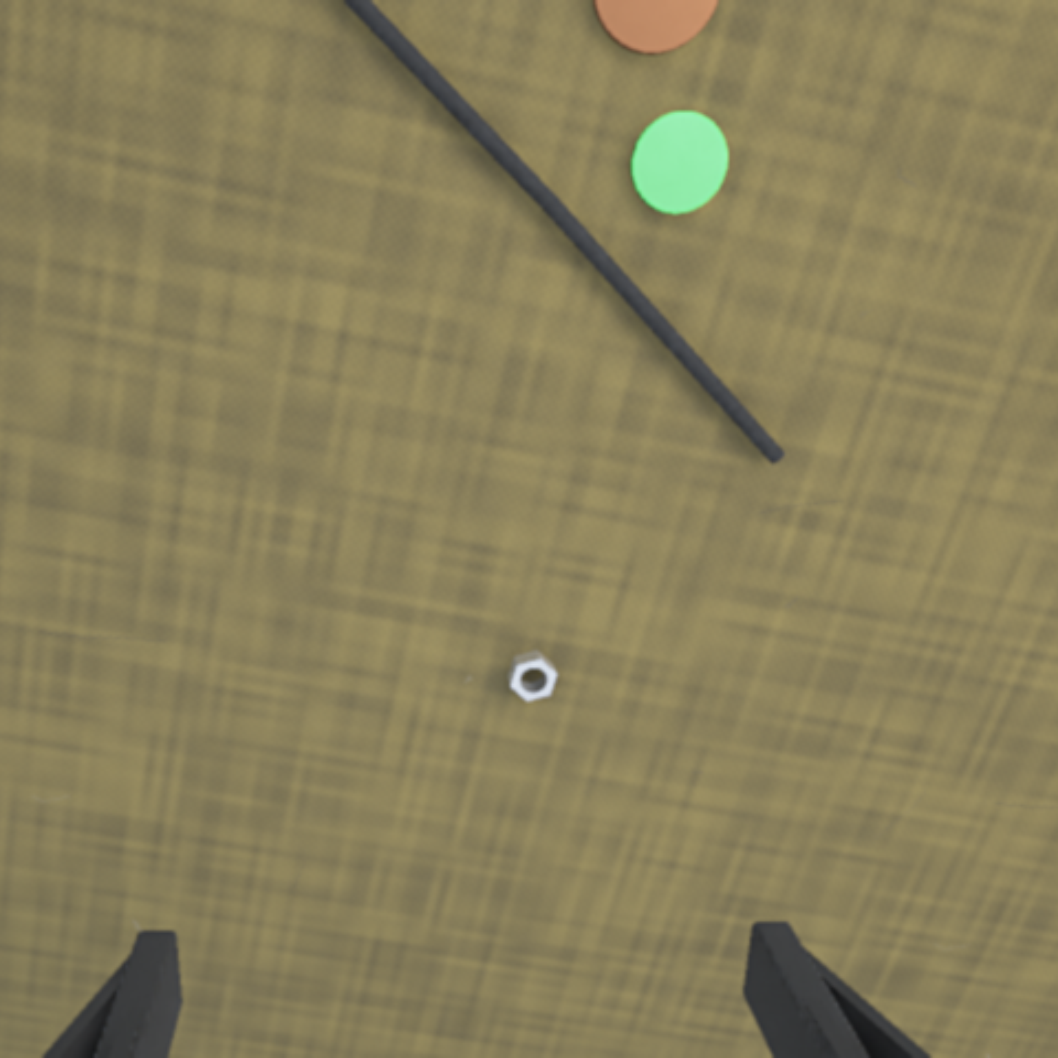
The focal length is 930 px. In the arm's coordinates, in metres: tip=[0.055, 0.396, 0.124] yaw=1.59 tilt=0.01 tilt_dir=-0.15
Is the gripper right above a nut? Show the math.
Nut: at (536, 686)
Going straight down, the gripper lands at: (427, 629)
Error right in the image ≈ 0.026 m
Error up in the image ≈ -0.013 m
Image right, in the arm's axes = (cos(yaw), sin(yaw)) = (cos(1.59), sin(1.59)) = (-0.019, 1.000)
Image up, in the arm's axes = (-sin(yaw), cos(yaw)) = (-1.000, -0.019)
Move = error right × image right + error up × image up = 0.026 × (-0.019, 1.000) + (-0.013) × (-1.000, -0.019) = (0.013, 0.026) m
Goal = tip + move = (0.055, 0.396) + (0.013, 0.026) = (0.068, 0.422) m
Distance to move = √(0.013² + 0.026²) = 0.029 m
Lined up (within 0.02 m)? 0.029 ≥ 0.02, so no
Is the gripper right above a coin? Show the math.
Coin: at (679, 162)
Going straight down, the gripper lands at: (427, 629)
Error right in the image ≈ 0.049 m
Error up in the image ≈ 0.103 m
Image right, in the arm's axes = (cos(yaw), sin(yaw)) = (cos(1.59), sin(1.59)) = (-0.019, 1.000)
Image up, in the arm's axes = (-sin(yaw), cos(yaw)) = (-1.000, -0.019)
Move = error right × image right + error up × image up = 0.049 × (-0.019, 1.000) + 0.103 × (-1.000, -0.019) = (-0.104, 0.047) m
Goal = tip + move = (0.055, 0.396) + (-0.104, 0.047) = (-0.049, 0.443) m
Distance to move = √((-0.104)² + 0.047²) = 0.114 m
Lined up (within 0.02 m)? 0.114 ≥ 0.02, so no
